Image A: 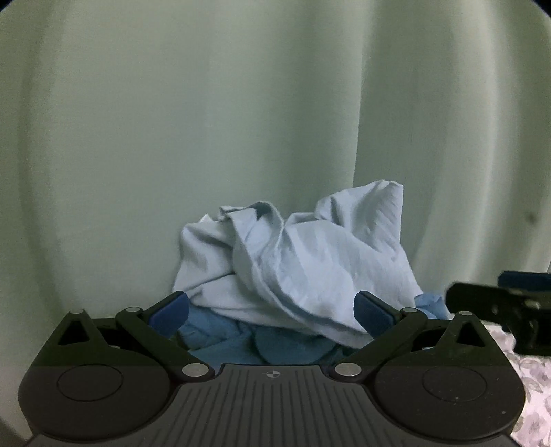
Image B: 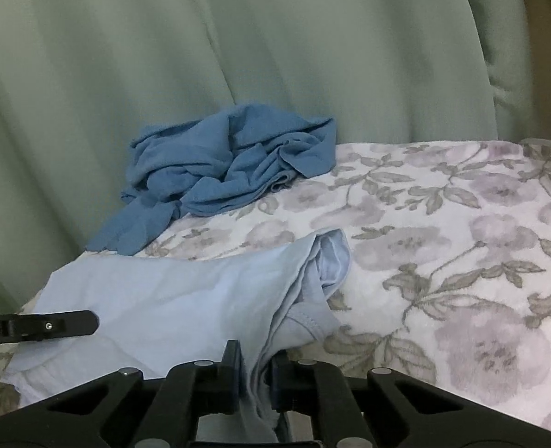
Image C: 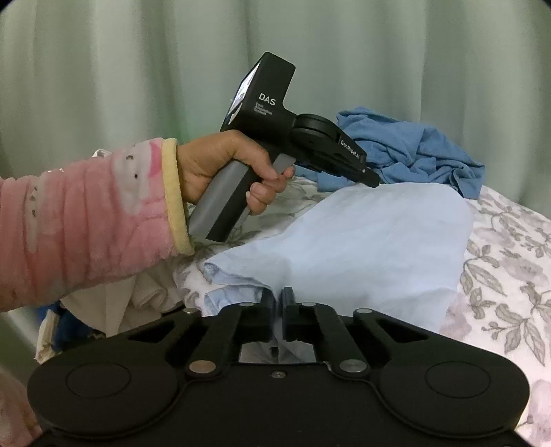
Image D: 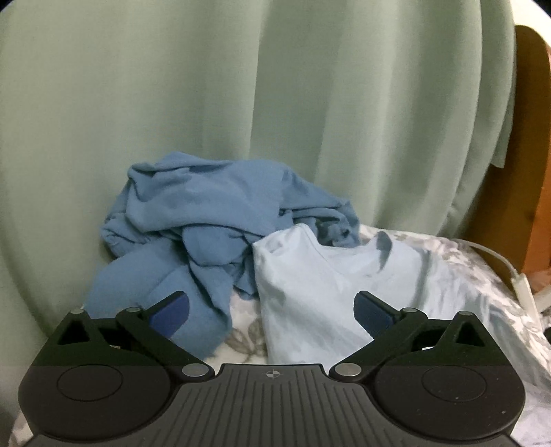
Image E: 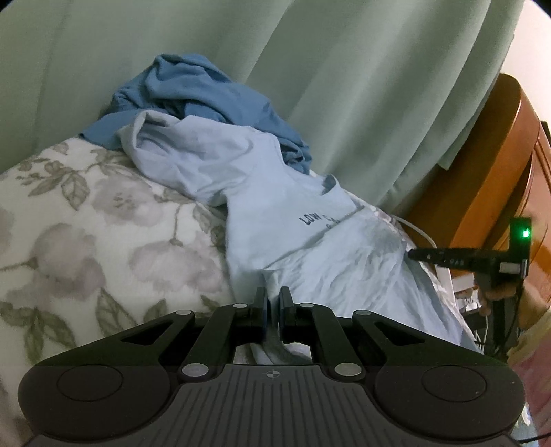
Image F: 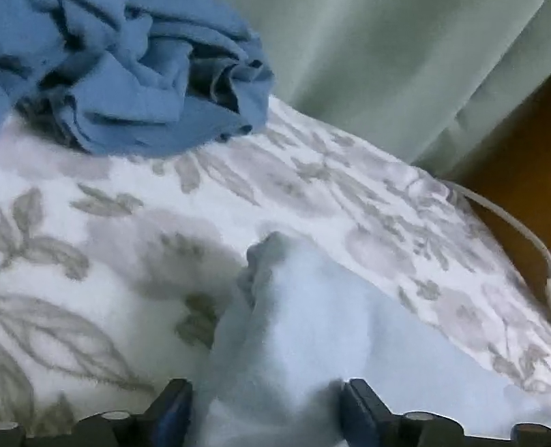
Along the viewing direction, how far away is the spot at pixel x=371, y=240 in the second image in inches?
11.1
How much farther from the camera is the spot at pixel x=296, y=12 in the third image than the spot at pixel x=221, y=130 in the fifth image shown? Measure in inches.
6.7
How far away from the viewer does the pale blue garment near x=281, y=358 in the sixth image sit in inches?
5.4
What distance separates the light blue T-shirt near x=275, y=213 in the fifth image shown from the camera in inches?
10.9
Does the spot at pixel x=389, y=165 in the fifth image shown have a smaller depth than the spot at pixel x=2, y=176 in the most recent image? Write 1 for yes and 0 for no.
0
